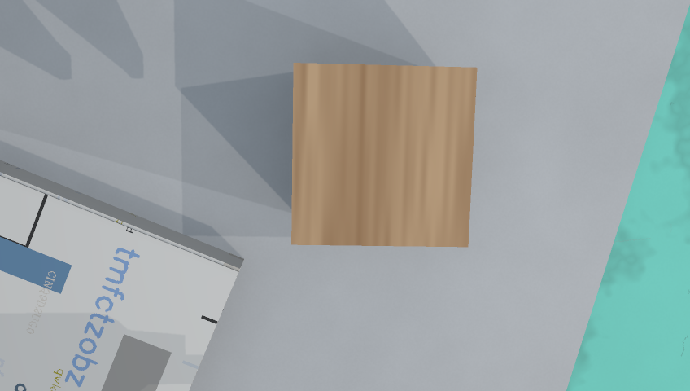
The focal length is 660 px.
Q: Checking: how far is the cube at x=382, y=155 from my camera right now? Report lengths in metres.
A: 0.191
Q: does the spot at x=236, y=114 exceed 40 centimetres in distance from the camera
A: no
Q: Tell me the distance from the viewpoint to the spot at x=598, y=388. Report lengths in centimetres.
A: 26.3
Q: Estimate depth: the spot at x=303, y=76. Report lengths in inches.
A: 7.4
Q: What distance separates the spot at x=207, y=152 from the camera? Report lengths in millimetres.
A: 241
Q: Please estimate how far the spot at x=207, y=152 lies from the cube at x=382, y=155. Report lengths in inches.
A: 3.1
